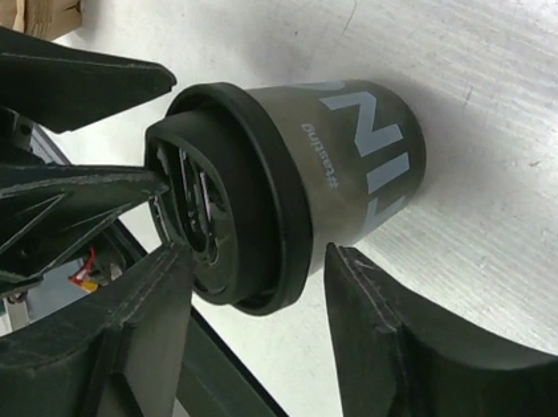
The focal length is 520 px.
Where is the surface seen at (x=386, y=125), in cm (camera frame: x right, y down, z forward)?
(4.3, -3.4, 20.8)

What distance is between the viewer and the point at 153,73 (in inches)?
8.31

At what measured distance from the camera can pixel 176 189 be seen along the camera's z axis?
19.3 centimetres

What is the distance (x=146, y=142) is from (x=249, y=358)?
269 millimetres

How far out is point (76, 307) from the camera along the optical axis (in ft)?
0.303

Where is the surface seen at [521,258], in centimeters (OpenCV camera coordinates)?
(9.9, 2.0, 21.7)

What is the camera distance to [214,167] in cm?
16.2

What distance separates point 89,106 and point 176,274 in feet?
0.446

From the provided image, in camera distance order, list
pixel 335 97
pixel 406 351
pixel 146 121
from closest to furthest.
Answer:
1. pixel 406 351
2. pixel 335 97
3. pixel 146 121

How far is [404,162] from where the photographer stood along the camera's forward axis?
0.706 feet

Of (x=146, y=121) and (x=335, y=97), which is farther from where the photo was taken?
(x=146, y=121)

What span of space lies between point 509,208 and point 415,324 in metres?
0.146

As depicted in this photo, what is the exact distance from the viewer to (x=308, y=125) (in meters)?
0.177

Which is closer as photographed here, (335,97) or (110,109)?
(335,97)

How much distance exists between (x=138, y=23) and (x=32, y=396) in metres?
0.377

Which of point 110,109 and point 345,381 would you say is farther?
point 110,109

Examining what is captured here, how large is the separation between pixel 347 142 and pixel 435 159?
0.063 m

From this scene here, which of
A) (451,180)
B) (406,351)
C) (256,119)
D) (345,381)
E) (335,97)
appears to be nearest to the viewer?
(406,351)

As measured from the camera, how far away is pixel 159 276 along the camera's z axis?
0.360ft

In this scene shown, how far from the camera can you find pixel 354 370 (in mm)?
113

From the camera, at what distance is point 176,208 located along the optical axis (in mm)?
197

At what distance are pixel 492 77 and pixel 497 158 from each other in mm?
32

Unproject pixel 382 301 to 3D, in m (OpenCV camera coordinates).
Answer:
(0.019, 0.017, 0.100)
